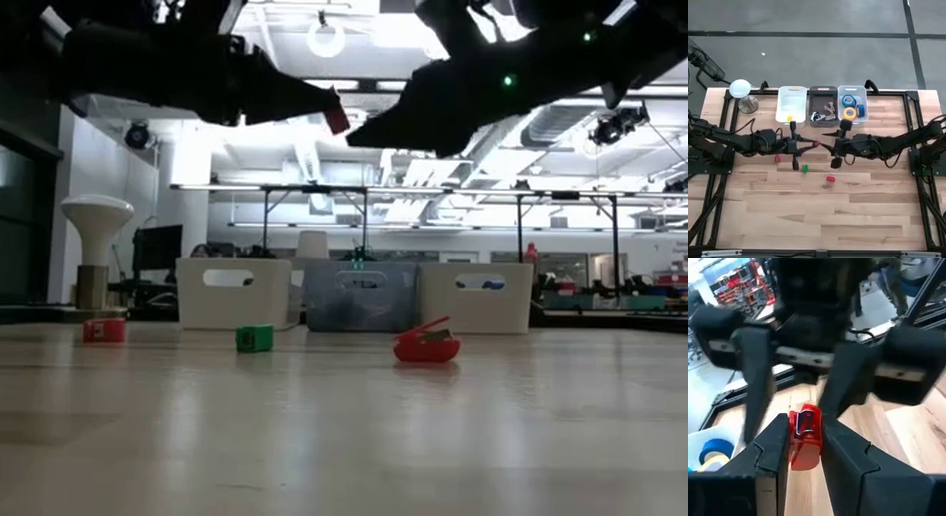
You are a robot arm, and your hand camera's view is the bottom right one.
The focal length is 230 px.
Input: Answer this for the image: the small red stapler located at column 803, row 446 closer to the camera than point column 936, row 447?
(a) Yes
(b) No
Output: (a)
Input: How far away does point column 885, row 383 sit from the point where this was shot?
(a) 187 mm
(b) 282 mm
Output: (a)
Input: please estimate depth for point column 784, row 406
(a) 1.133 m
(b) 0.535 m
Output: (b)
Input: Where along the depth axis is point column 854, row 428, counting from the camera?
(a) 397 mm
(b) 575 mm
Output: (a)
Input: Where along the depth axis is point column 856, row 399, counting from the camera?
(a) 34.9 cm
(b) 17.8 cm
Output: (b)
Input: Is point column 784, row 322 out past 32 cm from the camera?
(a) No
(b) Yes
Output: (a)
